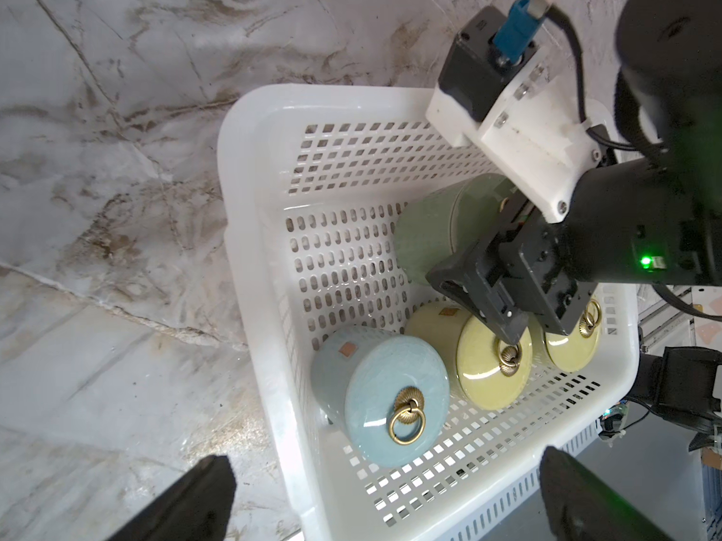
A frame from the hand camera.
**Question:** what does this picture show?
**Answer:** A robot gripper reaching into a white plastic basket of pastel-coloured lidded canisters.

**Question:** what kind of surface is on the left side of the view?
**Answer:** Marble-patterned surface, white with grey-brown veins

**Question:** Pixel (474, 354) is further than pixel (284, 101) by how much (inches)? Return JSON.
**Answer:** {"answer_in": 2.5}

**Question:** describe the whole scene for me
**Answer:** A white perforated plastic basket sits on a marble-patterned surface and holds glossy lidded canisters in light blue, yellow and green, with brass-coloured rings visible on the blue and yellow ones. A black robot arm with a dark gripper and a white bracket reaches in from the upper right, by the green canister. Another dark piece of robotic equipment is partly visible at the right edge.

**Question:** What is the depth value of the basket at (251, 297) (inches)? Return JSON.
**Answer:** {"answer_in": 6.3}

